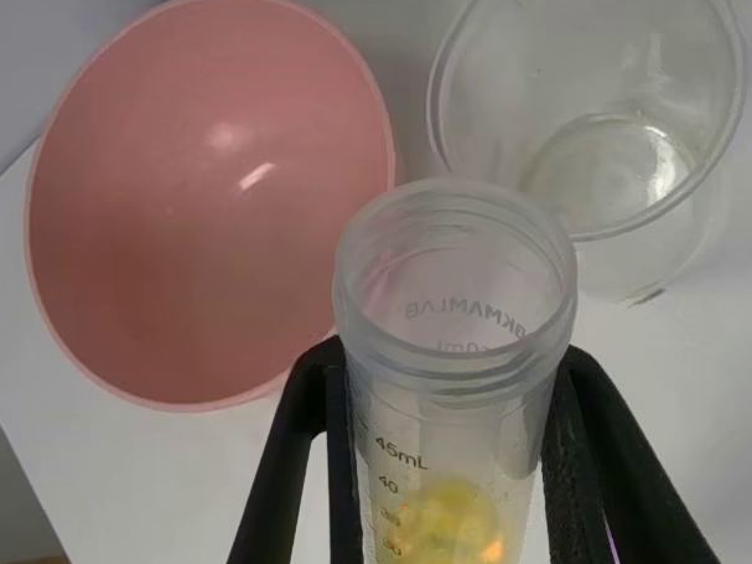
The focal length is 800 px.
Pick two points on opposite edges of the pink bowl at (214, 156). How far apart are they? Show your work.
Physical size: about 14.8 cm
Edge pixels: (118, 392), (287, 1)
Size in the image = sqrt((287 - 118)^2 + (392 - 1)^2) = 426 px
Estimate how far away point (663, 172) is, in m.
0.303
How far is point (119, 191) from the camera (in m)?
0.332
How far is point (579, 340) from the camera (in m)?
0.311
